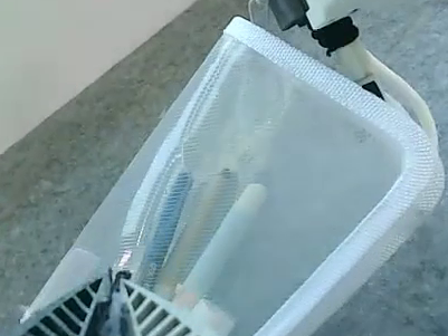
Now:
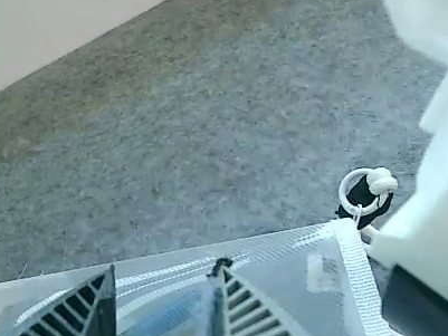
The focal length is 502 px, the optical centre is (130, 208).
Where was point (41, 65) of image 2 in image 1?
[55, 109]
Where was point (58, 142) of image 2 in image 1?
[80, 179]
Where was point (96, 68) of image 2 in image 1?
[107, 103]
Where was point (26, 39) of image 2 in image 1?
[37, 88]
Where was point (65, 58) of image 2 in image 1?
[76, 99]
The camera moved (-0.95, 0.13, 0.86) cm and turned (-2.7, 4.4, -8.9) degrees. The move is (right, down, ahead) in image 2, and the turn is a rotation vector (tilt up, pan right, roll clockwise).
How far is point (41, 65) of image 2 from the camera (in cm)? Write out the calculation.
Match in image 1: (55, 109)
Lens distortion: small
Without the rotation = (55, 109) rotated by (2.7, -4.4, 8.9) degrees = (33, 69)
Disparity in x = 33 − 41 = -8 px, too small to triangulate
Depth ≈ 47.1 cm
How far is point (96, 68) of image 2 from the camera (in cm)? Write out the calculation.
Match in image 1: (107, 103)
Lens distortion: small
Without the rotation = (107, 103) rotated by (2.7, -4.4, 8.9) degrees = (87, 72)
Disparity in x = 87 − 96 = -9 px, too small to triangulate
Depth ≈ 45.2 cm
